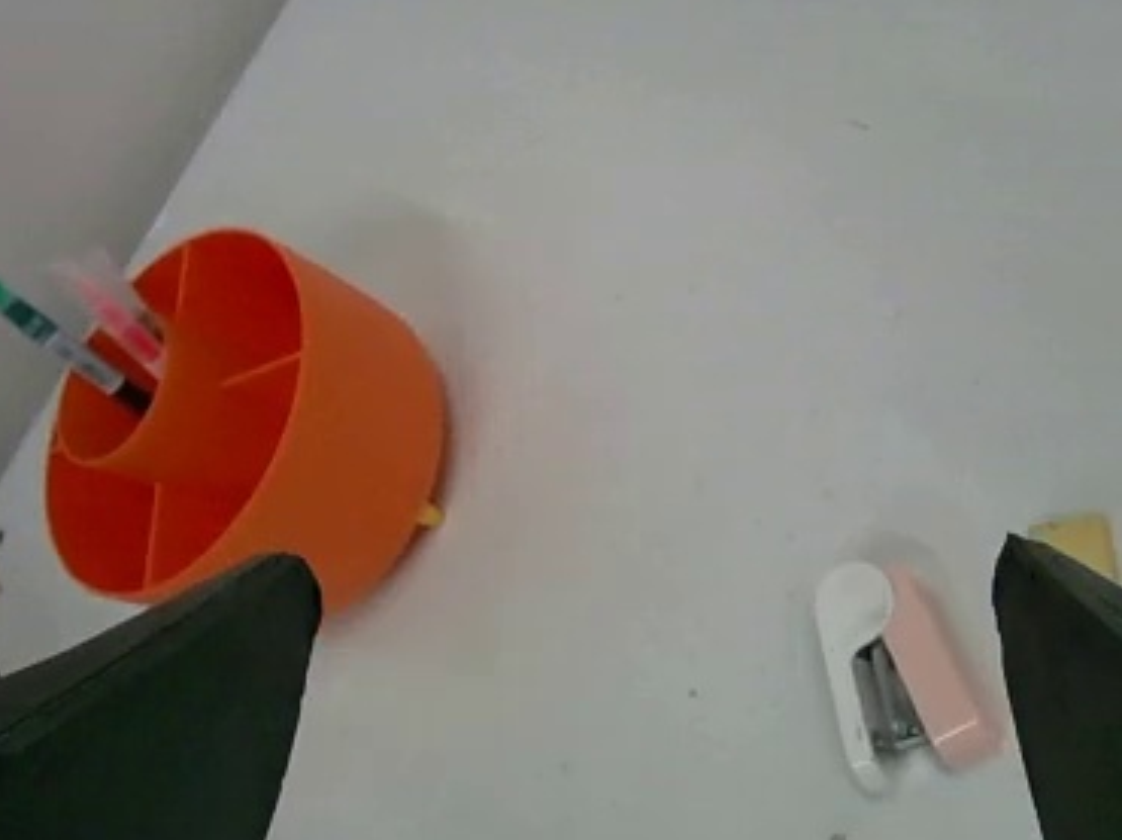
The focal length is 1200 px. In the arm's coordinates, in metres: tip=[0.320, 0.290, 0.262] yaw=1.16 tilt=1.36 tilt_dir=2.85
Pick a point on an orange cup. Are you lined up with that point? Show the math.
Orange cup: pixel (295, 426)
Going straight down, the gripper lands at: (1099, 804)
Gap right in the image ≈ -0.226 m
Gap up in the image ≈ 0.132 m
Image right, in the arm's axes = (cos(yaw), sin(yaw)) = (cos(1.16), sin(1.16)) = (0.399, 0.917)
Image up, in the arm's axes = (-sin(yaw), cos(yaw)) = (-0.917, 0.399)
Move = gap right × image right + gap up × image up = -0.226 × (0.399, 0.917) + 0.132 × (-0.917, 0.399) = (-0.211, -0.155) m
Goal = tip + move = (0.320, 0.290) + (-0.211, -0.155) = (0.109, 0.135) m
Length of the move = √((-0.211)² + (-0.155)²) = 0.262 m
Lined up (within 0.02 m)? 0.262 ≥ 0.02, so no
